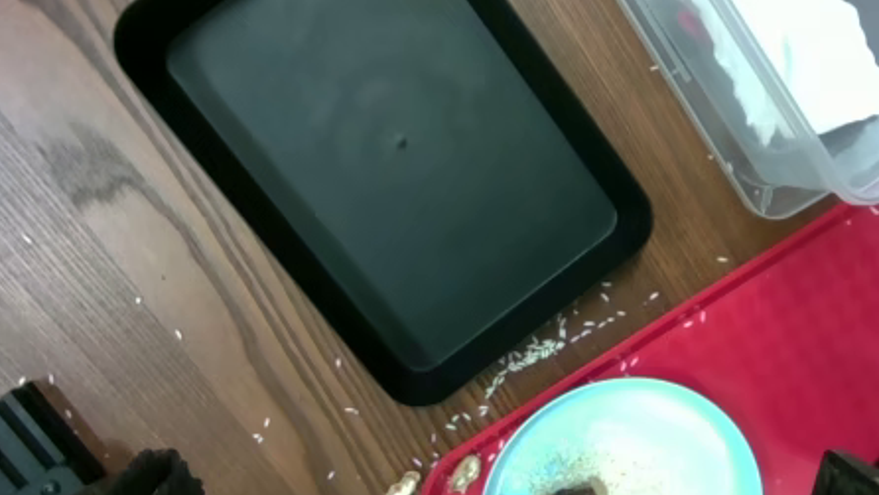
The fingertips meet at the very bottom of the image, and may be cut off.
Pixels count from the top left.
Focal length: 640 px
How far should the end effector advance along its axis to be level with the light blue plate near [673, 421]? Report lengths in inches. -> 10.3 inches
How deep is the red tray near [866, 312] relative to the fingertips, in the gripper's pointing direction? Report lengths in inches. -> 11.8 inches
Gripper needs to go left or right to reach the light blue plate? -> right
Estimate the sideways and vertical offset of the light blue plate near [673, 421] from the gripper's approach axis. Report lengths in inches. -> right by 4.3 inches, then down by 8.3 inches
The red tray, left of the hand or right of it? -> right
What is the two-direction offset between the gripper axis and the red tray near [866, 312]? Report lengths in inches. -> right by 9.6 inches, then down by 5.9 inches
